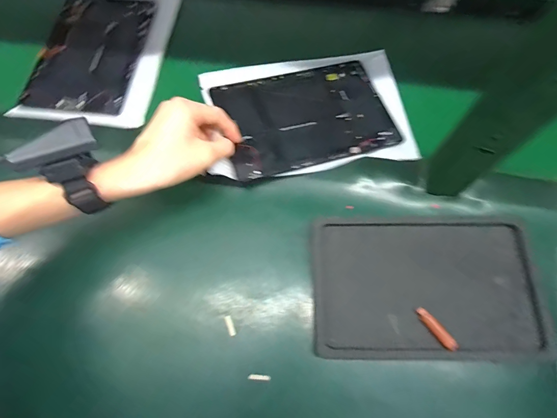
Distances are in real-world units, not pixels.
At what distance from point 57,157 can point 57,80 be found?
0.977ft

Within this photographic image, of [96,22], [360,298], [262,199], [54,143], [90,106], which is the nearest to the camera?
[54,143]

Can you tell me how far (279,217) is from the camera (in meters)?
0.413

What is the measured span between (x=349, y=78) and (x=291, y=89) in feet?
0.303

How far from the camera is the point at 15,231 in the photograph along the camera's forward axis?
0.301m

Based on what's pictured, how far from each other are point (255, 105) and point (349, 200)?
18.5 cm

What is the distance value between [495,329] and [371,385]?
0.147 meters

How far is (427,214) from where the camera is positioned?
1.241 ft

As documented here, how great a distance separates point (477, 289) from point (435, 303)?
0.050 metres

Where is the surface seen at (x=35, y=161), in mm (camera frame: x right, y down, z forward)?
(-212, -41, 273)

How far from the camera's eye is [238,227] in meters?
0.420

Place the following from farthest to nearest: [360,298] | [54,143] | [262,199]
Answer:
[262,199] → [360,298] → [54,143]

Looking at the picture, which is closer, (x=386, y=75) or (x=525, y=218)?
(x=525, y=218)

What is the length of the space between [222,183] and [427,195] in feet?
0.855

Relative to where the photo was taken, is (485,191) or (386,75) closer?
(485,191)

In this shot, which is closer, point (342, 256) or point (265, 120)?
point (342, 256)

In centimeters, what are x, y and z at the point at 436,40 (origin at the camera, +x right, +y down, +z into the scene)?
(27.3, -29.1, 53.7)

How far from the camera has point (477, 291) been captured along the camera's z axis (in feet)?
1.158

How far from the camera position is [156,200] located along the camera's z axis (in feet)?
1.375

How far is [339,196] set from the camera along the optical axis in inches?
15.91

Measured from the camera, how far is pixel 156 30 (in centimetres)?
51.9

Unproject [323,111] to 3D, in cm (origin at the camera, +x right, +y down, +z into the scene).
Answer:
(6.4, -13.8, 44.2)

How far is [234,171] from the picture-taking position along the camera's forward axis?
381mm
